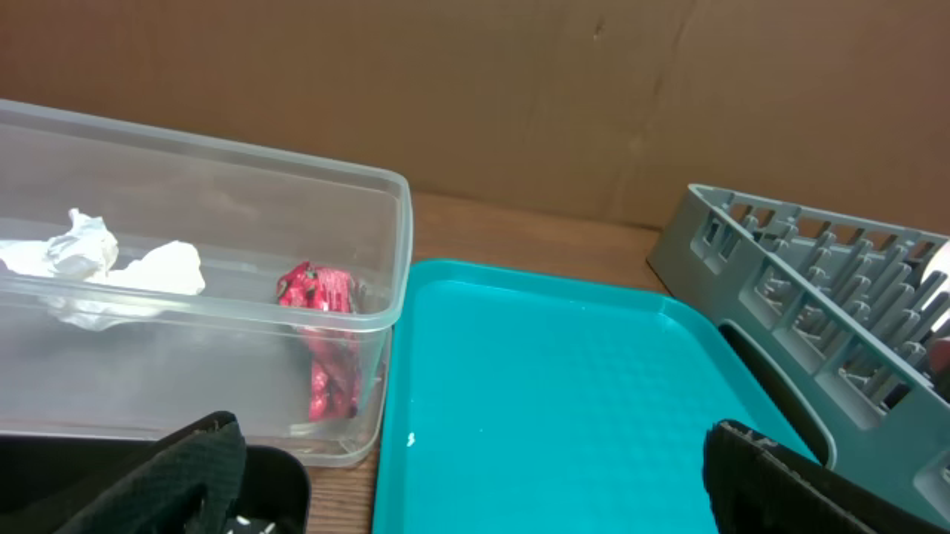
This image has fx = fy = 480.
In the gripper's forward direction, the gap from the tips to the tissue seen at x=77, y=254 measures 16.1 centimeters.
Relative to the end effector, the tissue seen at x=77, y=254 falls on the left.
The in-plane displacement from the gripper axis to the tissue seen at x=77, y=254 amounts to 21.2 centimeters left and 3.3 centimeters down.
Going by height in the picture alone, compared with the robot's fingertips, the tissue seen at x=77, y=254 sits higher.
